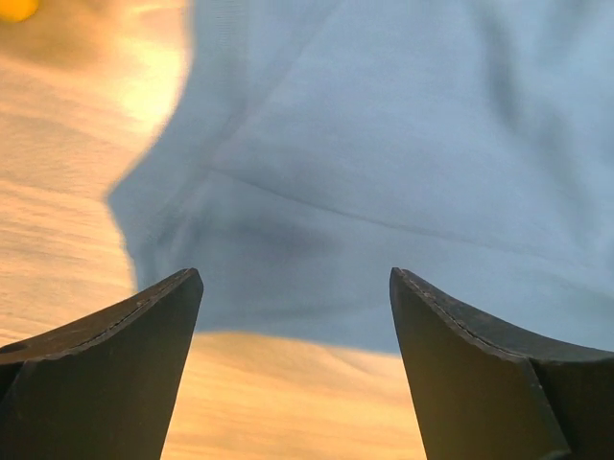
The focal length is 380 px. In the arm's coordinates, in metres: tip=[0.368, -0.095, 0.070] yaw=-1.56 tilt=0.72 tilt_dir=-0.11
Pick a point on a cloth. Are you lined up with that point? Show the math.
Cloth: at (348, 141)
Spot straight below the gripper: (287, 246)
Gap right in the image ~ 0.034 m
Gap up in the image ~ 0.057 m
Image right, in the arm's axes = (cos(yaw), sin(yaw)) = (cos(-1.56), sin(-1.56)) = (0.011, -1.000)
Image up, in the arm's axes = (-sin(yaw), cos(yaw)) = (1.000, 0.011)
Move = gap right * image right + gap up * image up = 0.034 * (0.011, -1.000) + 0.057 * (1.000, 0.011) = (0.057, -0.033) m
Goal = tip + move = (0.368, -0.095) + (0.057, -0.033) = (0.425, -0.128) m
Length of the move = sqrt(0.057**2 + (-0.033)**2) = 0.066 m
Lined up (within 0.02 m)? 0.066 >= 0.02, so no
